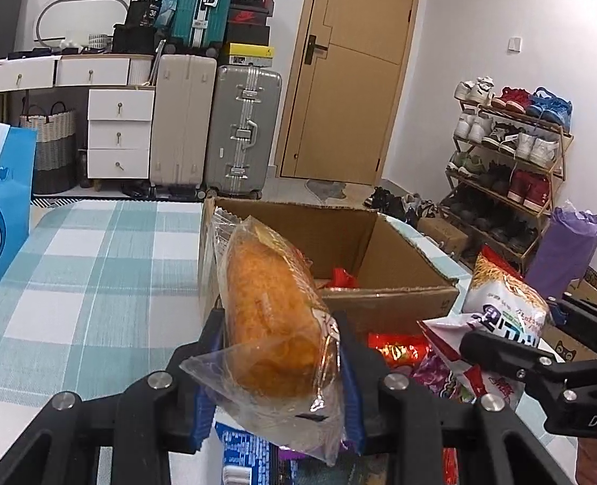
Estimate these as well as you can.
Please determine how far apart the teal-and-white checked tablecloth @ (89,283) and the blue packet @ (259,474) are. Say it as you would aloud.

two hundred ninety-three millimetres

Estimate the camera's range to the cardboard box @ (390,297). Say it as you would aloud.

two hundred forty-six millimetres

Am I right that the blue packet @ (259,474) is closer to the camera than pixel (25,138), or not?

yep

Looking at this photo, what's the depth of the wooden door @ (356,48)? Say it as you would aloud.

two thousand two hundred fifty-six millimetres

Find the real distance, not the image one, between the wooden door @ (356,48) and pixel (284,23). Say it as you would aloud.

six hundred thirty-five millimetres

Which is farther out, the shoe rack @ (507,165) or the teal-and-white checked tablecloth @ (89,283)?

the shoe rack

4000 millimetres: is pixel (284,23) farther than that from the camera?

nope

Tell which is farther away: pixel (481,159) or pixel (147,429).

pixel (481,159)

